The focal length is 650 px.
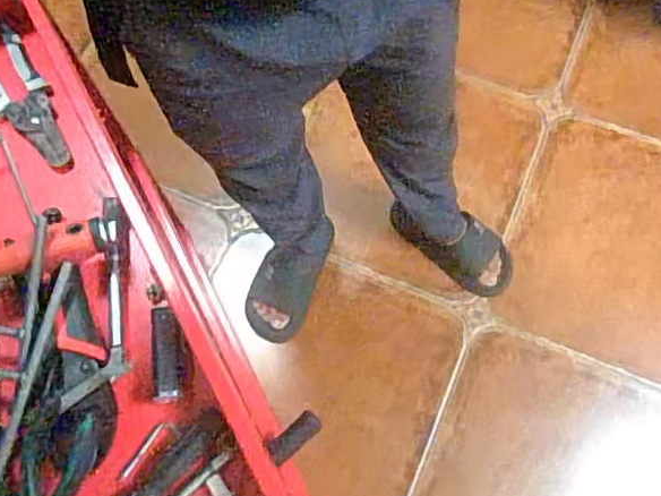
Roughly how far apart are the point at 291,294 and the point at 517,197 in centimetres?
48.4

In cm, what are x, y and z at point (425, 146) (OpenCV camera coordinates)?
(14.1, -15.1, 96.4)

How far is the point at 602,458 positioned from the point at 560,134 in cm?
62.0

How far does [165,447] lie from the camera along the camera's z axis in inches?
19.35

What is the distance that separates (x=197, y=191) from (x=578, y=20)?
2.866 ft

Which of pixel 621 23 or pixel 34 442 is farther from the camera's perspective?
pixel 621 23

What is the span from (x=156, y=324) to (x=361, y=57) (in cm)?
32.9

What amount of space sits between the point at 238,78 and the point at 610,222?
0.869 m

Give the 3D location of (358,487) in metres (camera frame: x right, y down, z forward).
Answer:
(0.046, 0.399, 1.078)

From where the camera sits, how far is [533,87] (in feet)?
4.367

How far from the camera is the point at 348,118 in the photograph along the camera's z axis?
1.235m

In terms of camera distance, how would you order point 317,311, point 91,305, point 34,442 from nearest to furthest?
point 34,442 → point 91,305 → point 317,311

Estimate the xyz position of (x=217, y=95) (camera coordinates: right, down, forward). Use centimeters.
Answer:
(-11.5, -15.5, 66.2)

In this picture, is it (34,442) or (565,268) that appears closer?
(34,442)

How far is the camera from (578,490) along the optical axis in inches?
42.06

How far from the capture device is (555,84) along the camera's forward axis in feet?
4.367

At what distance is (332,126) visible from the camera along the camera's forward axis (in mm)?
1235

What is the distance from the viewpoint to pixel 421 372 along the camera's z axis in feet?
3.766

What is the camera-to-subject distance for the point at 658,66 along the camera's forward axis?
133.9 cm

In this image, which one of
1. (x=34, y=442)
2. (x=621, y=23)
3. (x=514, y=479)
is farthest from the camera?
(x=621, y=23)

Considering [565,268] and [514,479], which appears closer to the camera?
[514,479]

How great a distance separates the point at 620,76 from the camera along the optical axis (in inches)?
52.41

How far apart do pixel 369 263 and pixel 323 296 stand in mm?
106
